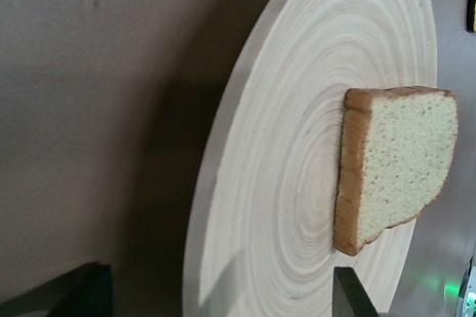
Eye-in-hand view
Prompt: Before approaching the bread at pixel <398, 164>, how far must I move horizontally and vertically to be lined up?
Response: Needs 12.0 cm right and 2.3 cm up to point at the bread at pixel <398, 164>.

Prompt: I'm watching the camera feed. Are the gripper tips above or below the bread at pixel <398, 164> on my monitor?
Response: The gripper tips appear below the bread at pixel <398, 164> in the image.

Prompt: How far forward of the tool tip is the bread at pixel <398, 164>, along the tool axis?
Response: 13.0 cm.

